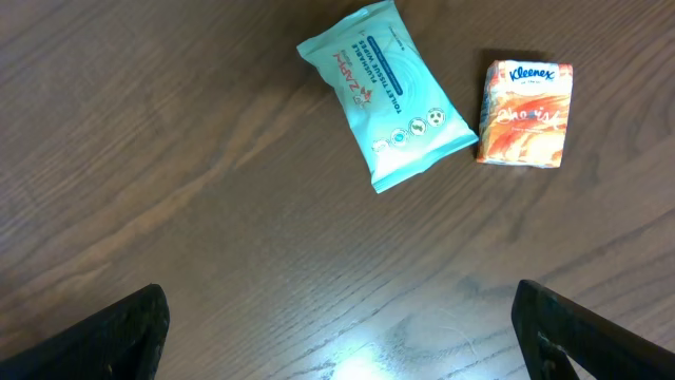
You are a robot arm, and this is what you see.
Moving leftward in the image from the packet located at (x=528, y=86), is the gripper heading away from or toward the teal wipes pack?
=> Toward.
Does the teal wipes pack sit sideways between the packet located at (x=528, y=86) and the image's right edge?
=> No.
